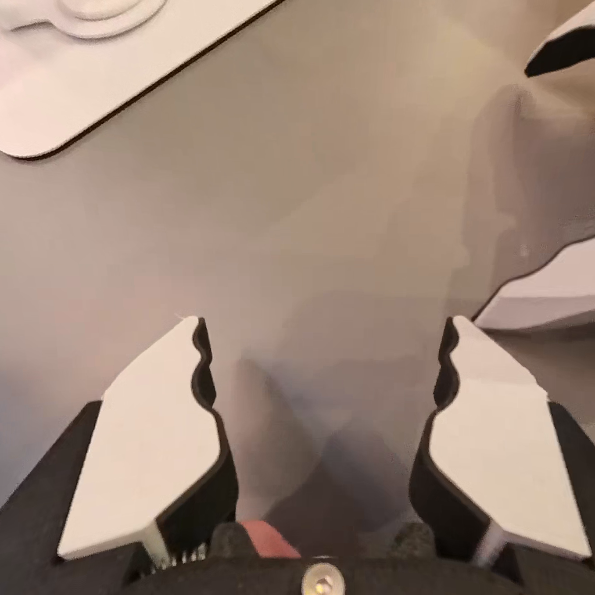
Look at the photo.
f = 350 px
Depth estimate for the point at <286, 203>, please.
About 0.191 metres.

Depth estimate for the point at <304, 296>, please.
About 0.169 metres.

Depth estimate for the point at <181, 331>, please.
About 0.115 metres.

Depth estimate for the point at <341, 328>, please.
About 0.159 metres.

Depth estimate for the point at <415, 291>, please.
About 0.160 metres.

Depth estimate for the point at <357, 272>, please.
About 0.169 metres.

